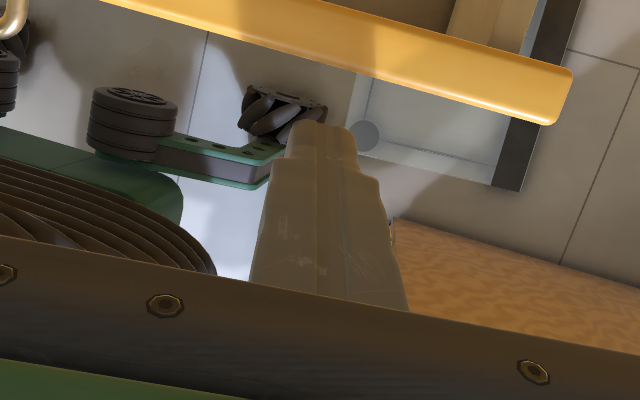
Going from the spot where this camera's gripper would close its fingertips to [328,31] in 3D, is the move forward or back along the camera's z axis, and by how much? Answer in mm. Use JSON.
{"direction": "back", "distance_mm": 40}

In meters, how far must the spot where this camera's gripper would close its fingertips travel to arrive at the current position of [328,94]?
0.628

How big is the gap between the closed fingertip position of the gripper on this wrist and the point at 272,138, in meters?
0.539

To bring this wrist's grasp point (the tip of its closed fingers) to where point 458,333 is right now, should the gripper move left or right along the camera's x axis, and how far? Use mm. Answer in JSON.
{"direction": "right", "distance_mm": 21}

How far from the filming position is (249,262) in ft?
2.871

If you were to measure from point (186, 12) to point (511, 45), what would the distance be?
0.095 m

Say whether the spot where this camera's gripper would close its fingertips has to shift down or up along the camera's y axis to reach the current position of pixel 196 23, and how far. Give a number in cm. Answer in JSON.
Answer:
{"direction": "up", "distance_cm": 3.4}

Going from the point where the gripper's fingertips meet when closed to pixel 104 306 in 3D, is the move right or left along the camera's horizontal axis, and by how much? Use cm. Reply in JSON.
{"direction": "left", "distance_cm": 2.5}

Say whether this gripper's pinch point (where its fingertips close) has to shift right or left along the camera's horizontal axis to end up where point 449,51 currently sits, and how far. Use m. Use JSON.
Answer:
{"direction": "right", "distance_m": 0.036}

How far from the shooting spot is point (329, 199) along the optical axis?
0.130 m

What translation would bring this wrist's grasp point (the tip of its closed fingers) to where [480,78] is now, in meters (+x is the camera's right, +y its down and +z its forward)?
(0.044, -0.017, -0.041)

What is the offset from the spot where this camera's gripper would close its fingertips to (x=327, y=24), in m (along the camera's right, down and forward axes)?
(0.003, -0.032, -0.040)

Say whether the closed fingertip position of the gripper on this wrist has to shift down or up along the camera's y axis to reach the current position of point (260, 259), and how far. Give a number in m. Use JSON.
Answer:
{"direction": "down", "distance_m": 0.027}

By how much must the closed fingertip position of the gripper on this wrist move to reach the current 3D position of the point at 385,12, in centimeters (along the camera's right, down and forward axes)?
(3.8, -9.1, 11.9)

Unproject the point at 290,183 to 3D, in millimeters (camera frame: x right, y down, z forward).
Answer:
(-7, -4, 132)

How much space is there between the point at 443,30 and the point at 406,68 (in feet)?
0.573

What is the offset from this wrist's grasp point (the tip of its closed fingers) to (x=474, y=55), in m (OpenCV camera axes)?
(0.042, -0.023, -0.043)

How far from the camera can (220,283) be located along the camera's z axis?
0.074m

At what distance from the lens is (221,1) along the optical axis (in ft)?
0.482
